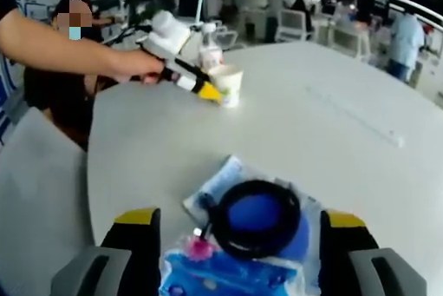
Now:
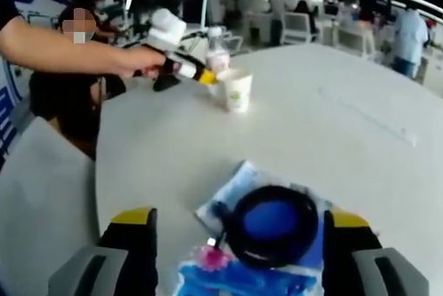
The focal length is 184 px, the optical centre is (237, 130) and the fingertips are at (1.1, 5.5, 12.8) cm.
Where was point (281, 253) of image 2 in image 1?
[263, 244]
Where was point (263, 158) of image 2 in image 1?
[249, 153]
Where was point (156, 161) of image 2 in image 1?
[146, 153]
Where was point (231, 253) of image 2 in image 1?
[216, 244]
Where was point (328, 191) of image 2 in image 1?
[312, 187]
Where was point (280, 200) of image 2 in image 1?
[264, 195]
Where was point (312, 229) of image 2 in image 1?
[294, 223]
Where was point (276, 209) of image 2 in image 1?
[261, 203]
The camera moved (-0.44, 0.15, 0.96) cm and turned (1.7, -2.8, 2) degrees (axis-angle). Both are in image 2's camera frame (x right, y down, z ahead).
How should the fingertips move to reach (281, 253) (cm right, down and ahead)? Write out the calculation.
Same point in image 1: (263, 244)
Lens distortion: too large to triangulate
Estimated depth ~ 15.5 cm
Right of the camera ~ 4.5 cm
Down from the camera ~ 12.6 cm
From the fingertips = (right, down, depth) - fingertips = (4.5, 12.6, 15.5) - (1.1, 5.5, 12.8) = (3.4, 7.1, 2.7) cm
Between the fingers? no
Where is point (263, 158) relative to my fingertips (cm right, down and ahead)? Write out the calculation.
Same point in image 1: (249, 153)
Lens distortion: small
Corrected for the turn = (249, 153) rotated by (-1.7, 2.8, -2) degrees = (259, 158)
Disparity in x = 259 - 263 = -4 px, too small to triangulate
Estimated depth ~ 29.2 cm
Right of the camera = (x - centre x) * depth / focal length = (263 - 237) * 29.2 / 184 = 4.1 cm
Down from the camera = (y - centre y) * depth / focal length = (158 - 130) * 29.2 / 184 = 4.4 cm
From the fingertips = (right, down, depth) - fingertips = (4.1, 4.4, 29.2) - (1.1, 5.5, 12.8) = (3.0, -1.1, 16.4) cm
Between the fingers? no
